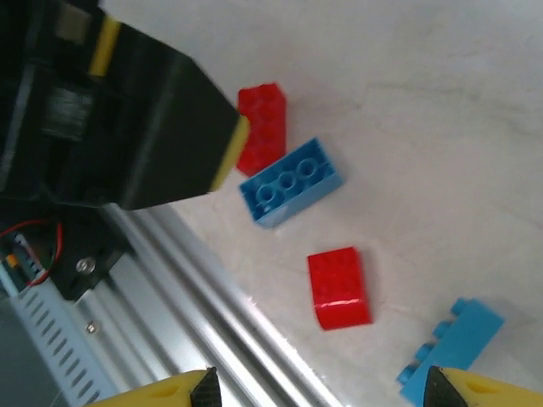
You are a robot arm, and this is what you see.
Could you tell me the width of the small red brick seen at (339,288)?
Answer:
0.033 meters
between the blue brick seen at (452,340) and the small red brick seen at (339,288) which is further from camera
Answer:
the small red brick
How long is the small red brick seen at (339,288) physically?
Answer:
0.049 meters
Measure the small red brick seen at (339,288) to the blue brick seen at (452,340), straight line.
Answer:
0.070 meters
